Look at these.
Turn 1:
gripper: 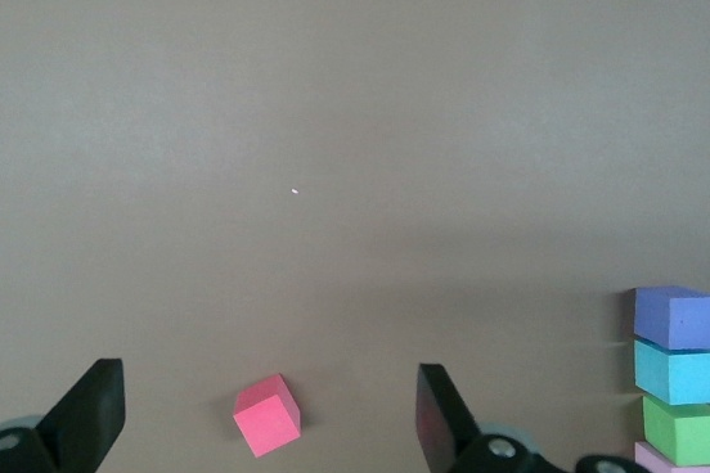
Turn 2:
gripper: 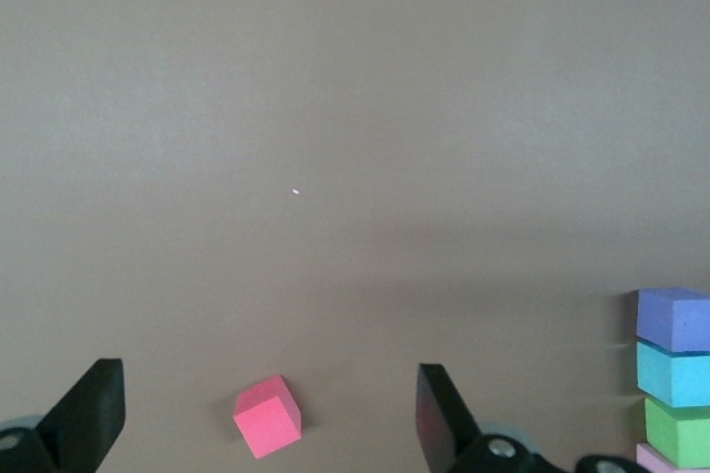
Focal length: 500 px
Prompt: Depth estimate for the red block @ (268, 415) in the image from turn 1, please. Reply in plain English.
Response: Its depth is about 23.1in.

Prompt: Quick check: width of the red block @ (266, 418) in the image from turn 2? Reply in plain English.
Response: Roughly 3.0in.

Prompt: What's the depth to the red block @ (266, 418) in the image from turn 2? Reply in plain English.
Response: Around 22.9in.

